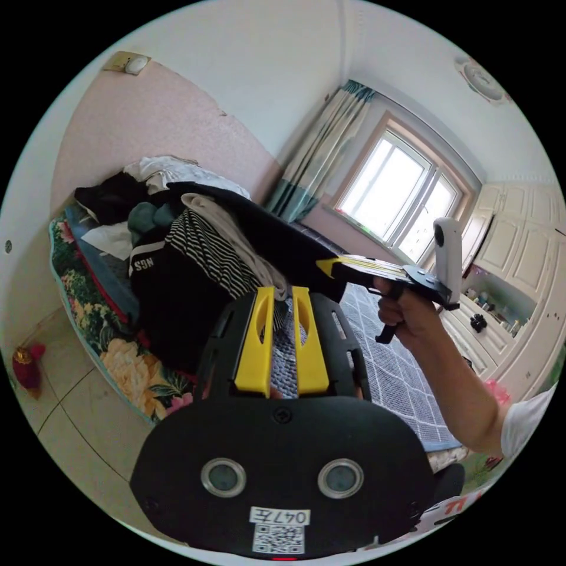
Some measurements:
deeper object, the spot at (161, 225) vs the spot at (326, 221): spot at (326, 221)
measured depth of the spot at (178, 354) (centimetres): 18.3
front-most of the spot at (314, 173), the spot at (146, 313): spot at (146, 313)
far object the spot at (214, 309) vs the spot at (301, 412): spot at (214, 309)
